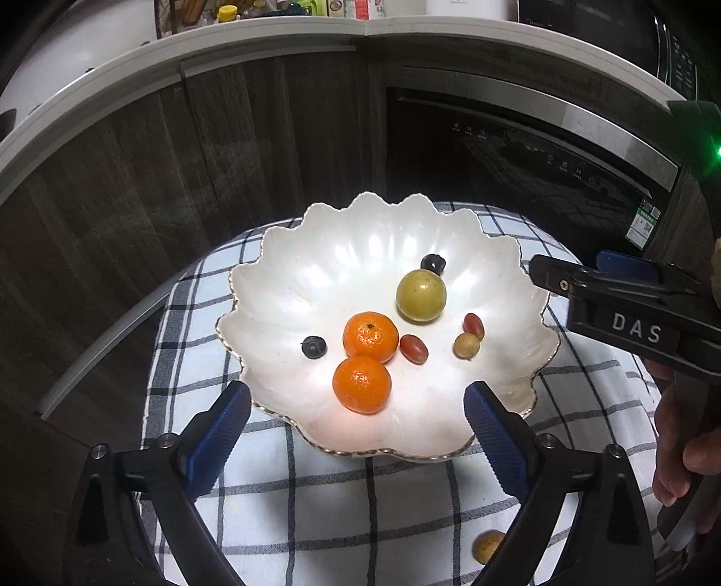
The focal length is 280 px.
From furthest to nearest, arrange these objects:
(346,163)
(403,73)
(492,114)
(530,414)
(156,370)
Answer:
1. (346,163)
2. (403,73)
3. (492,114)
4. (156,370)
5. (530,414)

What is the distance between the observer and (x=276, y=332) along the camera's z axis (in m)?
0.25

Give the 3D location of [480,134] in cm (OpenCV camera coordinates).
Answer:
(22.9, -31.9, 40.3)

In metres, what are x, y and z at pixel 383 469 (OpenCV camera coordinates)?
(0.020, 0.124, 0.185)

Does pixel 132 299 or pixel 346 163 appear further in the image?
pixel 346 163

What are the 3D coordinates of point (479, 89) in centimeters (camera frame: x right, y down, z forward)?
(21.5, -38.0, 33.8)

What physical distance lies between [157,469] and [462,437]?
0.517 ft

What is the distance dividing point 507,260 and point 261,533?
0.33 m

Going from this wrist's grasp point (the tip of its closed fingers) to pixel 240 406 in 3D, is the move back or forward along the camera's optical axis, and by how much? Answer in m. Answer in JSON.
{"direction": "back", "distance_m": 0.035}

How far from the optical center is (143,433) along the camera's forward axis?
18.6 cm

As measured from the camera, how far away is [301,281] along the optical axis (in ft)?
0.95

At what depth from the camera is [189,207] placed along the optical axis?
372mm

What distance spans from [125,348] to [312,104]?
1.900 feet

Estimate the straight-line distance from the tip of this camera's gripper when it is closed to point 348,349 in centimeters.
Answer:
9.4

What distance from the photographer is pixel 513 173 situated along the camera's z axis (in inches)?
16.13

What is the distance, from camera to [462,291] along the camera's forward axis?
28.4cm

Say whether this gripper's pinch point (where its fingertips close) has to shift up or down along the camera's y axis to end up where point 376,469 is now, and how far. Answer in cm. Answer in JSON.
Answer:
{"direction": "down", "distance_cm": 8.9}

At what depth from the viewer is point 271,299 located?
0.26 meters

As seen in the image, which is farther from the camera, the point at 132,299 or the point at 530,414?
the point at 132,299

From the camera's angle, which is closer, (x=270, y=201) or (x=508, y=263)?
(x=508, y=263)

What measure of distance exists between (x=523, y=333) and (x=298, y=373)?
0.20 meters

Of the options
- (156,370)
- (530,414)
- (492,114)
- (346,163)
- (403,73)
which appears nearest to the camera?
(530,414)

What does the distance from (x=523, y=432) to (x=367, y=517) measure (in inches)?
5.98

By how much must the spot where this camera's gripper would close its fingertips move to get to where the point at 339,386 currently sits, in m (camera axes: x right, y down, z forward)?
(-0.012, 0.022, 0.063)

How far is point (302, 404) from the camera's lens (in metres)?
0.20

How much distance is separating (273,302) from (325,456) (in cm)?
15.1

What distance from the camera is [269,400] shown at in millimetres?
169
